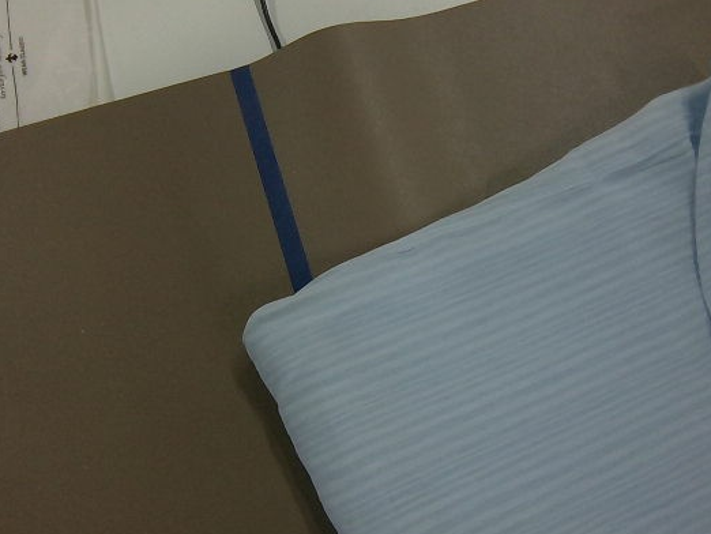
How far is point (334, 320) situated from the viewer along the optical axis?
269mm

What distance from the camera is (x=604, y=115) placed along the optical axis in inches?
12.31

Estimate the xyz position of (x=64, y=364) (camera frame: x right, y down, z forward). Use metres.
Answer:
(-0.129, 0.043, 0.290)

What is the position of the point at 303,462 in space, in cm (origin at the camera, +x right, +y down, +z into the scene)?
(-2.1, 8.0, 26.1)

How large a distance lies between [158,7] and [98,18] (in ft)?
0.14

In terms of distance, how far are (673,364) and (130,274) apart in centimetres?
25.0

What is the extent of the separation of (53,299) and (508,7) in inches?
10.59

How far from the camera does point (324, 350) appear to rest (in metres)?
0.27

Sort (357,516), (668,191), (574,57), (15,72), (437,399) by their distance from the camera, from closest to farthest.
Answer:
(357,516)
(437,399)
(668,191)
(574,57)
(15,72)

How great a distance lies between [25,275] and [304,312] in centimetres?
13.7

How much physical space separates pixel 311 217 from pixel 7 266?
0.14m

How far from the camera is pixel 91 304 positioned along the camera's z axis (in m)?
0.30

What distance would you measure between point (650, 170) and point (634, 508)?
156mm

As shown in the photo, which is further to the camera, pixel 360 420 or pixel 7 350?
pixel 7 350

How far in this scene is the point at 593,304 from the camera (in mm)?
285

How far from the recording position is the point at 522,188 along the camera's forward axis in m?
0.29

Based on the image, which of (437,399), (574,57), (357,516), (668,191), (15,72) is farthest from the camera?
(15,72)

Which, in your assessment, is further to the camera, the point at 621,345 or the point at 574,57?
the point at 574,57

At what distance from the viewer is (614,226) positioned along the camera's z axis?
0.29 m

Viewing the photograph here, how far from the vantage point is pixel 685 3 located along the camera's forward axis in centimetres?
32.7

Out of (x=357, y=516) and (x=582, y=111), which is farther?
(x=582, y=111)

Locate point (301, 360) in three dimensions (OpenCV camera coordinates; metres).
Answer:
(-0.022, 0.039, 0.264)

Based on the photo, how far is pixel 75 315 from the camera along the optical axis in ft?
0.97
